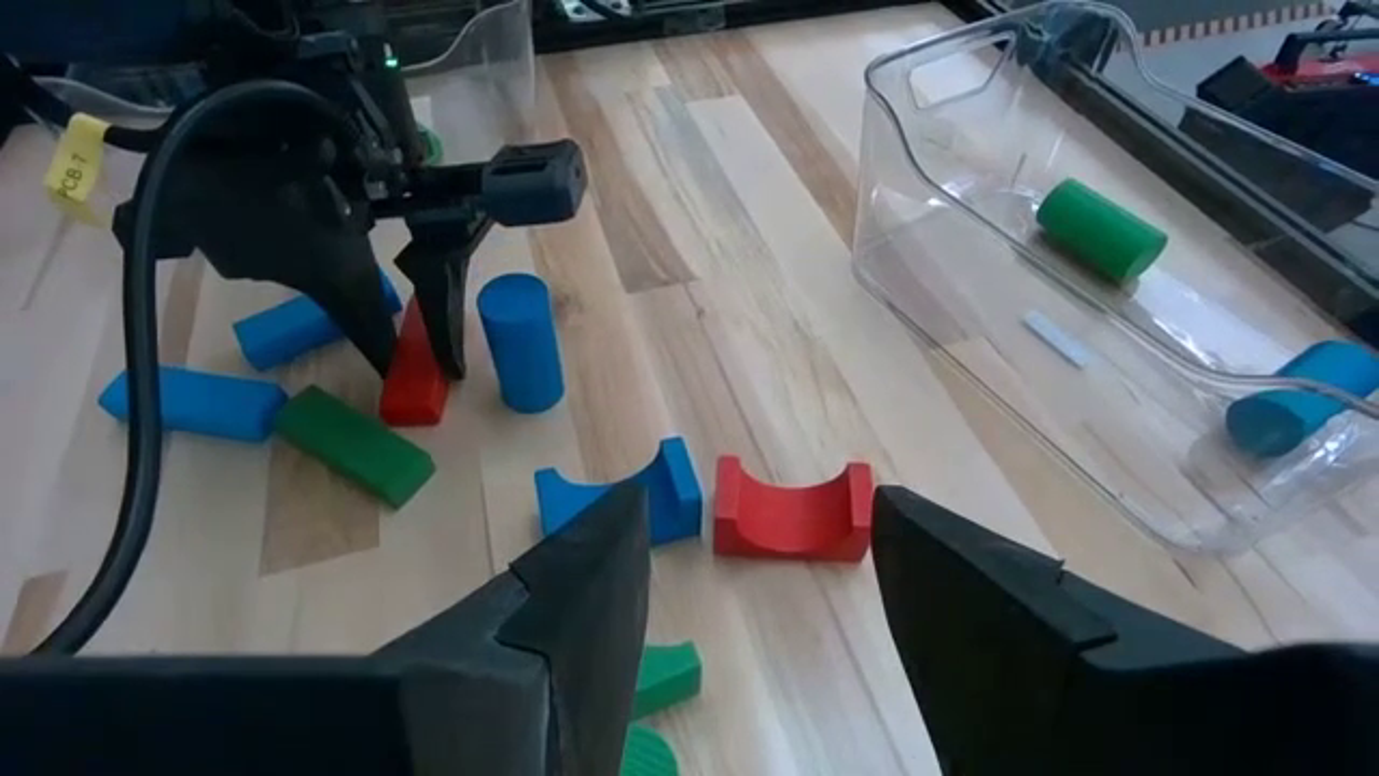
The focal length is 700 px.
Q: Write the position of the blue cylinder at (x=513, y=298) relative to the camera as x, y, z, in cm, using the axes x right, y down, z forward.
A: [-7.9, -3.8, 28.5]
